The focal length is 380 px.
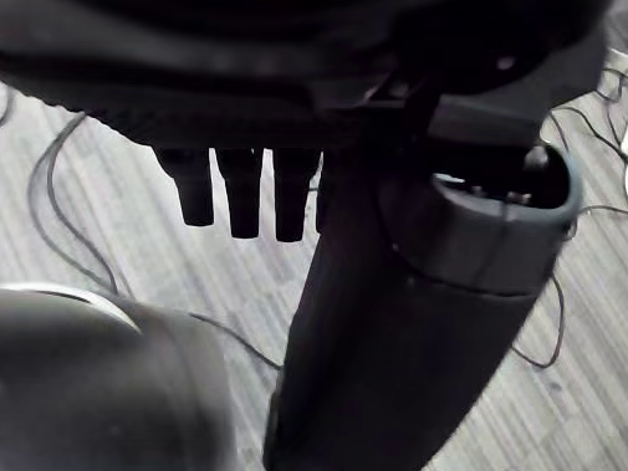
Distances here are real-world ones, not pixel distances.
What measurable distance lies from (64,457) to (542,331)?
0.847 m

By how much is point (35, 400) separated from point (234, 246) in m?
0.503

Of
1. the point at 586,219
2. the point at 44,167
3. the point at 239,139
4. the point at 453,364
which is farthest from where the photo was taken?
the point at 586,219

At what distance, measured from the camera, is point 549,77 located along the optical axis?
0.158 ft

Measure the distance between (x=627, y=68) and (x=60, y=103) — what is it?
1.416m

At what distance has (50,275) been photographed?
511 millimetres

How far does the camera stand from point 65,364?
11.3 centimetres

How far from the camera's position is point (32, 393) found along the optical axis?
0.328 feet

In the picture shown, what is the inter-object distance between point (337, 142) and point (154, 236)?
1.837ft

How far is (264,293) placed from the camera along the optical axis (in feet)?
1.928

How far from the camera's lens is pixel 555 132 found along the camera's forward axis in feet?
2.986

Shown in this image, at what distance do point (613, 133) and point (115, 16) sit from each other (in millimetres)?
1208

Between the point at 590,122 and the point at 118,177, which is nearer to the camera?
the point at 118,177

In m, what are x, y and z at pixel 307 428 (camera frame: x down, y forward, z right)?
(0.031, 0.059, -0.001)

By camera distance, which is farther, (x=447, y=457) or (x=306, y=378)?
(x=447, y=457)

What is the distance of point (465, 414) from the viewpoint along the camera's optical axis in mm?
55

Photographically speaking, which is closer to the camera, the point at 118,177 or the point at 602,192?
the point at 118,177

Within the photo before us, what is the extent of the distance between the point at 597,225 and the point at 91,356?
1.022 metres

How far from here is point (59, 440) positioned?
0.099 meters

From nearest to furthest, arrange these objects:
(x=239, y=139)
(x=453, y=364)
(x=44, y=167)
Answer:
(x=453, y=364) → (x=239, y=139) → (x=44, y=167)

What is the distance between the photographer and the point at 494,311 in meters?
0.045

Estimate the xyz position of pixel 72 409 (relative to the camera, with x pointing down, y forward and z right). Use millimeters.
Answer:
(52, 106, -71)

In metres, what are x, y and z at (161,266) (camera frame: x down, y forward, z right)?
(0.047, 0.558, -0.230)
